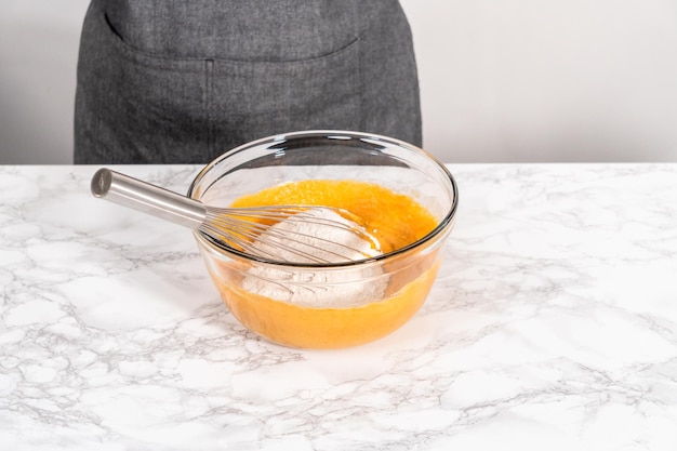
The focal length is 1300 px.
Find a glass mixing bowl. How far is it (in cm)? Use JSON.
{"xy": [327, 284], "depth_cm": 111.8}
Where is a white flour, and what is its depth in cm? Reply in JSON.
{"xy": [317, 278], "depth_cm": 111.5}
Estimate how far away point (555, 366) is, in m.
1.165
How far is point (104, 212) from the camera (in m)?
1.403
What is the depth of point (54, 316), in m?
1.242
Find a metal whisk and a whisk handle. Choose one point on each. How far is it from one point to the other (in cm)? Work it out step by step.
Metal whisk: pixel (249, 222), depth ≈ 118.8 cm
Whisk handle: pixel (147, 198), depth ≈ 110.8 cm
Difference across the image ≈ 8.4 cm
Depth difference = 118.8 - 110.8 = 8.0 cm
Total distance = √(difference across the image² + depth difference²) = √(8.4² + 8.0²) = 11.6 cm
